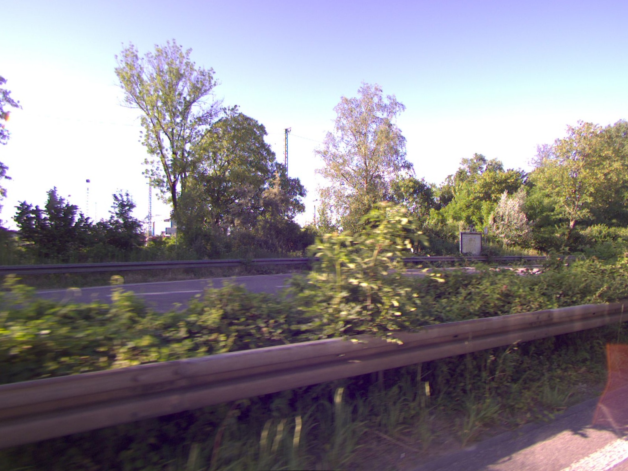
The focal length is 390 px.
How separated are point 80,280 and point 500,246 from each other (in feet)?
104

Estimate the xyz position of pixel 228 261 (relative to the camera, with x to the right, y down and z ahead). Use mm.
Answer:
(-4148, 1189, 18566)

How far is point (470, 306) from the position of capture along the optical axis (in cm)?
424

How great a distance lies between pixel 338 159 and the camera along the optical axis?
27264mm

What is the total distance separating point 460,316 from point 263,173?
109 feet

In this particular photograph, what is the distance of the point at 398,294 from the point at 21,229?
17.3 metres

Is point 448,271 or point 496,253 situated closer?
point 448,271

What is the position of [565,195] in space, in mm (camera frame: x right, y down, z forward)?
(24705, -3798, 38672)

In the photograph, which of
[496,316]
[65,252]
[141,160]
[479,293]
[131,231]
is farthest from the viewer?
[141,160]

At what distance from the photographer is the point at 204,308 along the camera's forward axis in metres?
9.51

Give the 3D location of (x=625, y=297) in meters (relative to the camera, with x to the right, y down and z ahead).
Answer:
(4.29, 0.82, 5.43)

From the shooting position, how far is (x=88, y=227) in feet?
56.0

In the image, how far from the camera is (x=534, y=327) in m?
4.30

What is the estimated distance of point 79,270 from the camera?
1476 cm

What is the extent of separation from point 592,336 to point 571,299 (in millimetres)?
692

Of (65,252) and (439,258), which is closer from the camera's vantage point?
(439,258)

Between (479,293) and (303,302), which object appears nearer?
(303,302)

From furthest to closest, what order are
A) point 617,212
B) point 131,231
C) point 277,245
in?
point 617,212
point 277,245
point 131,231

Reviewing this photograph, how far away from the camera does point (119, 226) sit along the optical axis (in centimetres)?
1778

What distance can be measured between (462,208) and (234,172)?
30315mm

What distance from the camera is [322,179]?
28.6m

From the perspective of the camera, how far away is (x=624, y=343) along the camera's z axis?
5175 mm

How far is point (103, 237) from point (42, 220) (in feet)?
7.63
